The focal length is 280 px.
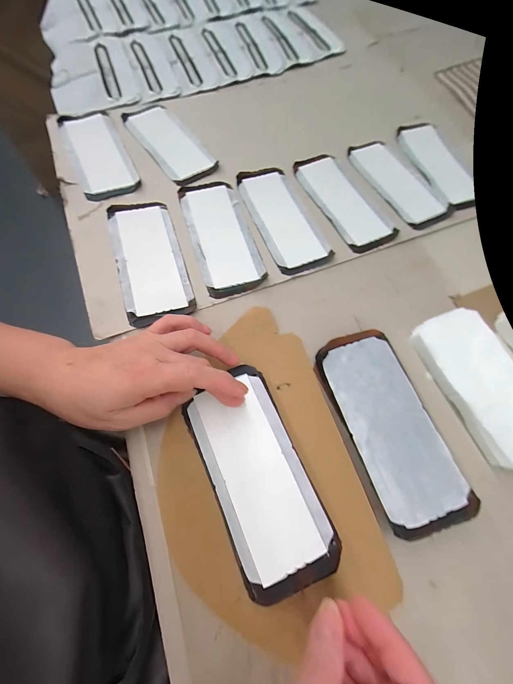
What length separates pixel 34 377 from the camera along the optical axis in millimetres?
202

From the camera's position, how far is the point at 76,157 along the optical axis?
1.179 feet

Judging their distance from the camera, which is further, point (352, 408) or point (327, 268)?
point (327, 268)

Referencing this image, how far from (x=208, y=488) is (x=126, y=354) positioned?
0.427 feet

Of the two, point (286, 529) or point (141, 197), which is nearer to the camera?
point (286, 529)

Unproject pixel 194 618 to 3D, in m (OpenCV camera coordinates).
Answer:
(-0.044, 0.198, 0.199)

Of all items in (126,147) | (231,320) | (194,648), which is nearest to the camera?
(194,648)

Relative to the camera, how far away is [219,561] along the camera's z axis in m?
0.22

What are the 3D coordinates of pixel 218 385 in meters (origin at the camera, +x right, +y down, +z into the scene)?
(-0.029, 0.033, 0.211)

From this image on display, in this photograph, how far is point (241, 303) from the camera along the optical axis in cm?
29.9

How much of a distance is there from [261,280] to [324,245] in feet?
0.30

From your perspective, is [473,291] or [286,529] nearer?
[286,529]

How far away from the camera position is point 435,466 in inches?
8.91

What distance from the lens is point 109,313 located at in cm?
27.9

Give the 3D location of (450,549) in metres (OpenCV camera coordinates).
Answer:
(0.161, 0.172, 0.231)

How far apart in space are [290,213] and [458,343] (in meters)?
0.24

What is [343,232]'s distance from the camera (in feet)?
1.11

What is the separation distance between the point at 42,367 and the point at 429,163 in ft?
1.78

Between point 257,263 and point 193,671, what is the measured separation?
343 millimetres

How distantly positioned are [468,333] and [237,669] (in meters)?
0.34

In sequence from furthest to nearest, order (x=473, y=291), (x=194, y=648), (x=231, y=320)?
(x=473, y=291) > (x=231, y=320) > (x=194, y=648)

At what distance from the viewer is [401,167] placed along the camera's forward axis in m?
0.39

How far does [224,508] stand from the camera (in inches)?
8.45
